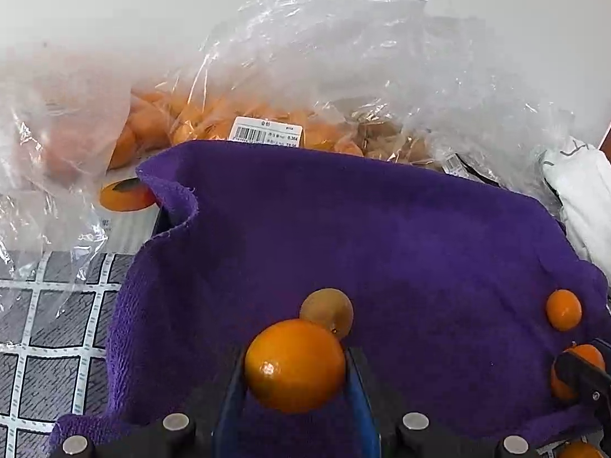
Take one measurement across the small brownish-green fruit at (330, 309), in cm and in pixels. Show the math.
True size ≈ 2.4 cm
Edge pixels: (307, 298), (352, 321)
Apparent size = √((352 - 307)² + (321 - 298)²) = 51 px
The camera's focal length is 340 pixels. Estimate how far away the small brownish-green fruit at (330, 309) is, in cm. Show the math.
Depth = focal length · true size / apparent size = 340 · 2.4 / 51 = 16.0 cm
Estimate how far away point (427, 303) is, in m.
0.201
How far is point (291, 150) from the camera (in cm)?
22.6
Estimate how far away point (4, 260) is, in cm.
15.1
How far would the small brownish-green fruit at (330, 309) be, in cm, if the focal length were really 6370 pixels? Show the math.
Depth = focal length · true size / apparent size = 6370 · 2.4 / 51 = 299.8 cm
